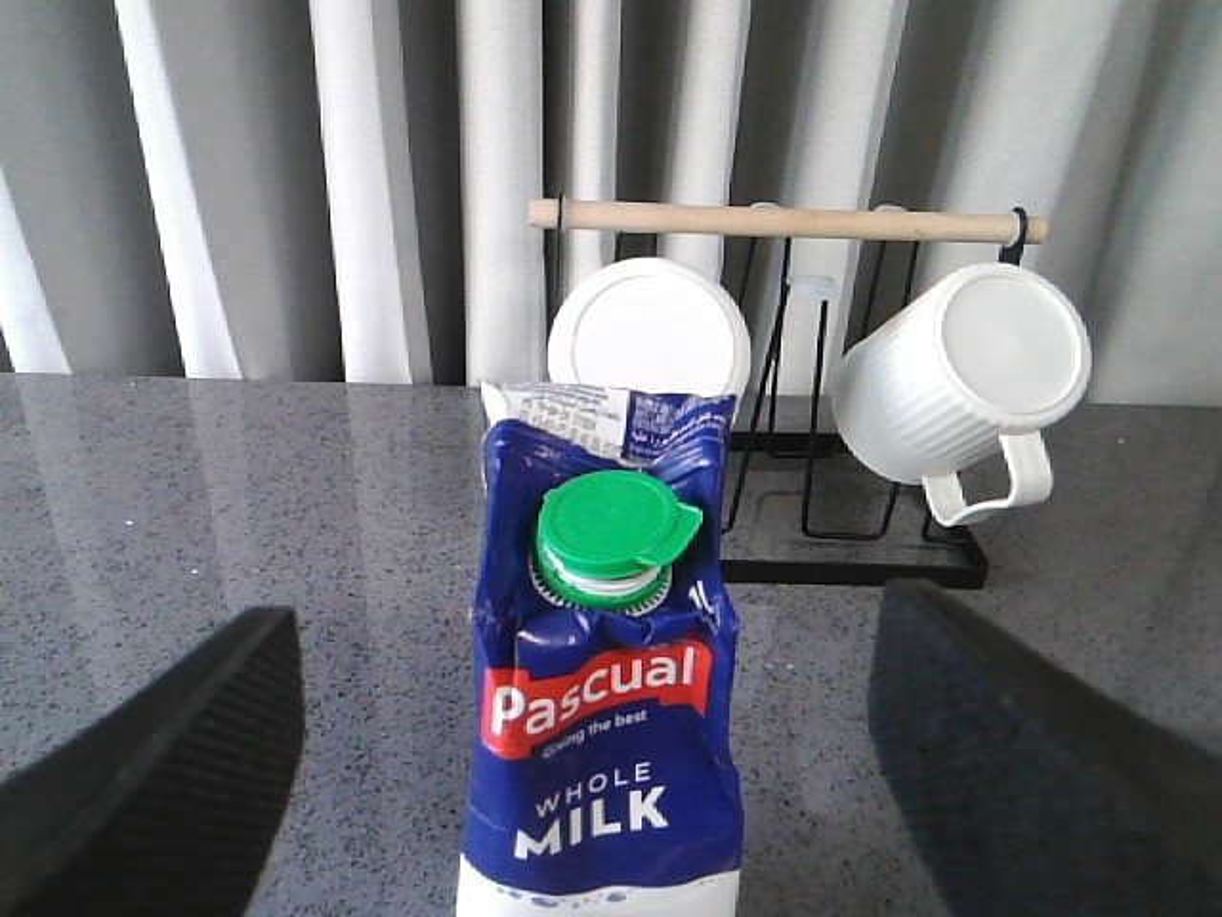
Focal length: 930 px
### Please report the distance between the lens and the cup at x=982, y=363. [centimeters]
I'd estimate 39.0 cm.

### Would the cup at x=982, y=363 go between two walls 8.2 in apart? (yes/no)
Yes.

